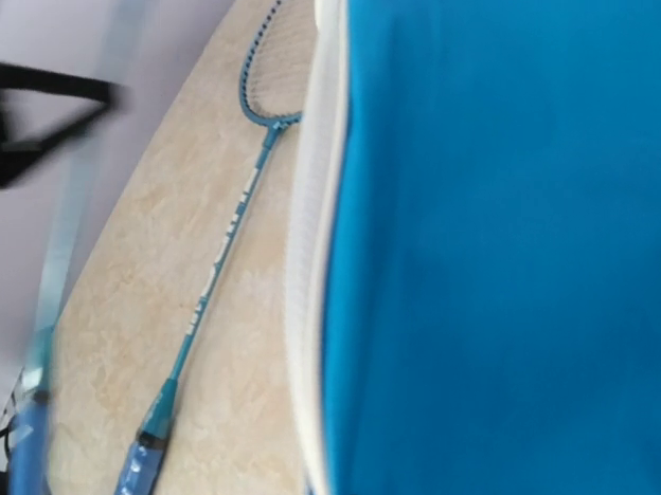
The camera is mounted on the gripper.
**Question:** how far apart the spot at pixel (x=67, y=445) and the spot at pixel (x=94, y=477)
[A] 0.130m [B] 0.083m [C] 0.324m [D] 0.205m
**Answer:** [B]

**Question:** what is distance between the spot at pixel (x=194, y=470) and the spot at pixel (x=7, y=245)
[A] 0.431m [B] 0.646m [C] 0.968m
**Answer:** [A]

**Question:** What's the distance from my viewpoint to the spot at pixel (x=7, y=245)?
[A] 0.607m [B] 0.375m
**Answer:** [A]

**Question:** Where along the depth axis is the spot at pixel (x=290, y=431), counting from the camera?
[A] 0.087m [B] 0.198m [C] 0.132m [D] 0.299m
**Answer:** [D]

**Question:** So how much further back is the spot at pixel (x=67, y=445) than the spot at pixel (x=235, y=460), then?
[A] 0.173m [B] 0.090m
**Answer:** [A]

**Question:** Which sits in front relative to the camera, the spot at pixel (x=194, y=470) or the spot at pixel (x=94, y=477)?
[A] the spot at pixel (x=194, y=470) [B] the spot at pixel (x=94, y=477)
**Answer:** [A]

